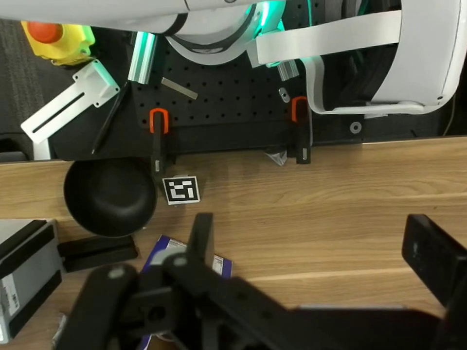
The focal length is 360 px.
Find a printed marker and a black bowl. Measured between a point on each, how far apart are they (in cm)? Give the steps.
Printed marker: pixel (182, 190), depth ≈ 71.8 cm
Black bowl: pixel (110, 200), depth ≈ 72.9 cm
Difference across the image ≈ 14.9 cm
Depth difference = 72.9 - 71.8 = 1.1 cm
Total distance = √(difference across the image² + depth difference²) = √(14.9² + 1.1²) = 14.9 cm
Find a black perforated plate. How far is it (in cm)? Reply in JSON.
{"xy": [231, 97], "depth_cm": 58.1}
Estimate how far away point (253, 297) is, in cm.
9.1
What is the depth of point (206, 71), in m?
0.572
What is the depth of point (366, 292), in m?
0.799
